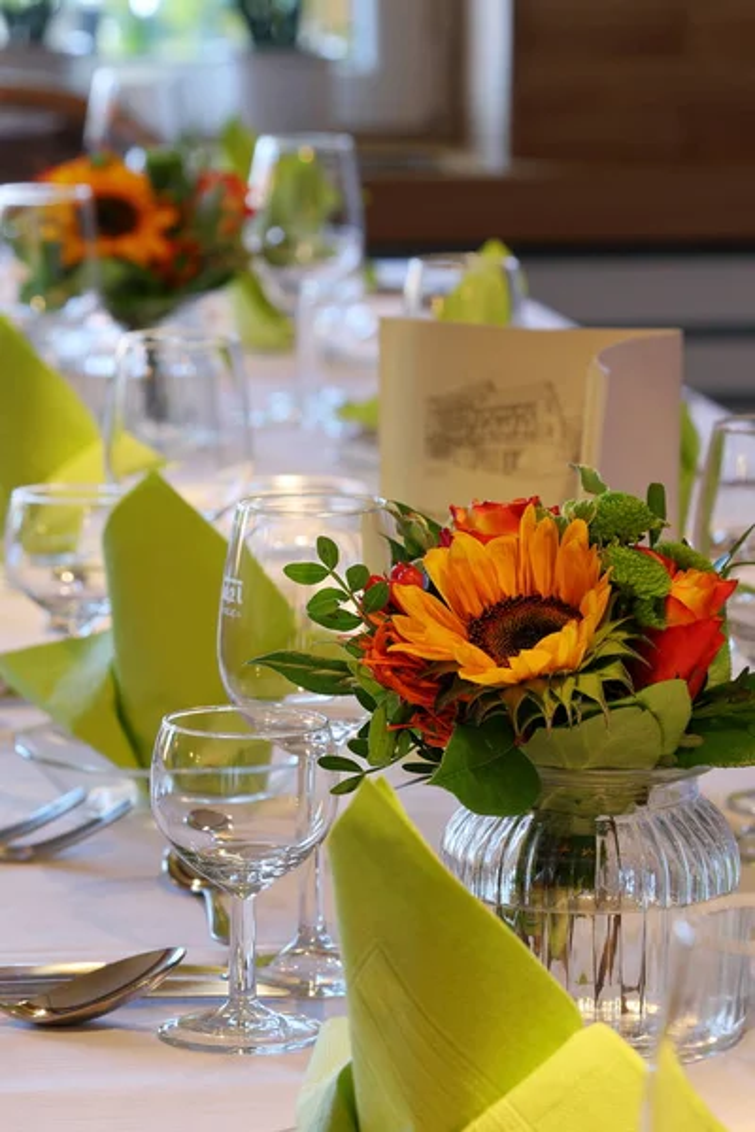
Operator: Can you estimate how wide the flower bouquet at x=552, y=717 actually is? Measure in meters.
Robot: 0.21
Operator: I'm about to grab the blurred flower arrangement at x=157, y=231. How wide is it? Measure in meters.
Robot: 0.20
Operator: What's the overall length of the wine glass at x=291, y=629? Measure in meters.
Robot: 0.22
